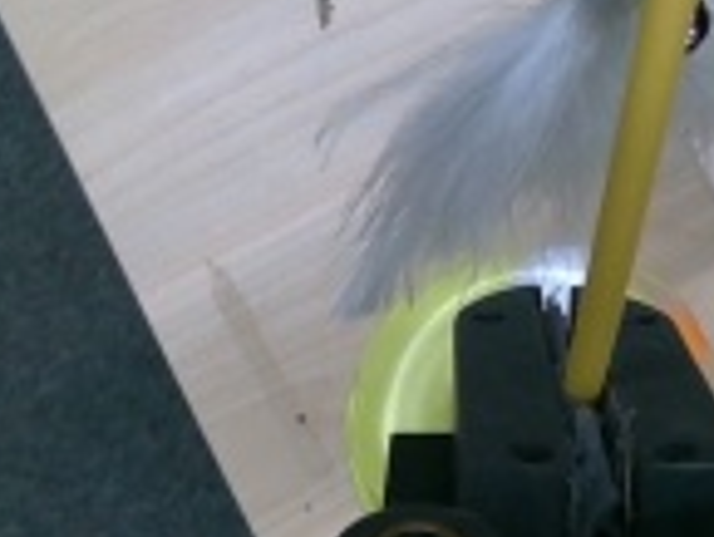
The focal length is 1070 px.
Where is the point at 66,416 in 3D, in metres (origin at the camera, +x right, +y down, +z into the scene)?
(-0.282, 0.146, 1.075)

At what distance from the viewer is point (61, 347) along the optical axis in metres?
1.084

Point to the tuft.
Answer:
(480, 125)

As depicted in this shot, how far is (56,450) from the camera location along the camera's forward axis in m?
1.073

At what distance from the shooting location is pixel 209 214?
0.406m

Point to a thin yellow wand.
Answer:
[652, 105]

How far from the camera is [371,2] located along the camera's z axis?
1.327 feet

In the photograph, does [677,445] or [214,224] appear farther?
[214,224]

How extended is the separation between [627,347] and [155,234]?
31.4cm

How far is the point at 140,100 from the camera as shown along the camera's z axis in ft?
1.366

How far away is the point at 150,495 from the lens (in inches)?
41.47

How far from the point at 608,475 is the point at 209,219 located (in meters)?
0.326

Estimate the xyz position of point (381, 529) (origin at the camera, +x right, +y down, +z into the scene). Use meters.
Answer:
(0.002, 0.019, 0.076)

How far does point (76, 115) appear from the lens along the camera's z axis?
420mm

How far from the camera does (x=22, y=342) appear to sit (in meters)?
1.092

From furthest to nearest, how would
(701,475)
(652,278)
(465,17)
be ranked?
(465,17) → (652,278) → (701,475)

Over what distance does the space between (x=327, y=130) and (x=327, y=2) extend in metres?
0.048

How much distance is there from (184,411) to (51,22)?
0.674 m
